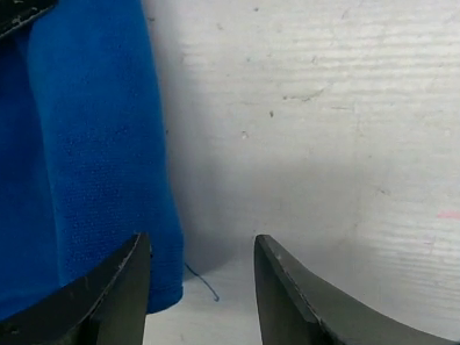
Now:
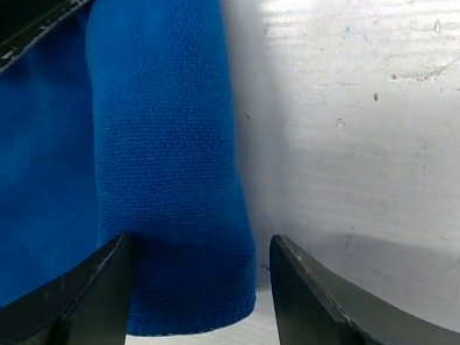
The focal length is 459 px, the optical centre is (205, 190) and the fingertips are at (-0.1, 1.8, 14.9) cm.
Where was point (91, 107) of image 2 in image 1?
[34, 113]
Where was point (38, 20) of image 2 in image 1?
out of view
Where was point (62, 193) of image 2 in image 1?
out of view
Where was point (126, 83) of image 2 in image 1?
[75, 84]
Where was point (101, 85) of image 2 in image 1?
[50, 88]
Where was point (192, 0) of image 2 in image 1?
[128, 23]
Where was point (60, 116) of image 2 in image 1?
out of view
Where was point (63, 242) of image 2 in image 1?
out of view
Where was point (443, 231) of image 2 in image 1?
[326, 221]
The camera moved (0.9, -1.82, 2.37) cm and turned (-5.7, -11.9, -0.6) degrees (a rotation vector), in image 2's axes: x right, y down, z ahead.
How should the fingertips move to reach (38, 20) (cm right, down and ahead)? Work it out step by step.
Same point in image 1: out of view, so can't triangulate
Depth: about 15.4 cm
Right of the camera = (x - centre x) * depth / focal length = (38 - 205) * 15.4 / 459 = -5.6 cm
Down from the camera = (y - centre y) * depth / focal length = (20 - 190) * 15.4 / 459 = -5.7 cm
Offset = (right, down, depth) - fingertips = (-5.6, -5.7, 15.4) - (-0.1, 1.8, 14.9) = (-5.5, -7.5, 0.5) cm
Would the fingertips close on that exact spot? no
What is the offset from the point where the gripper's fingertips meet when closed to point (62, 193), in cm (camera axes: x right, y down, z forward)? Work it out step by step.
Same point in image 1: out of view, so can't triangulate
Depth: about 20.9 cm
Right of the camera = (x - centre x) * depth / focal length = (62 - 205) * 20.9 / 459 = -6.5 cm
Down from the camera = (y - centre y) * depth / focal length = (193 - 190) * 20.9 / 459 = 0.1 cm
Offset = (right, down, depth) - fingertips = (-6.5, 0.1, 20.9) - (-0.1, 1.8, 14.9) = (-6.4, -1.7, 6.0) cm
Would the fingertips close on that exact spot? no
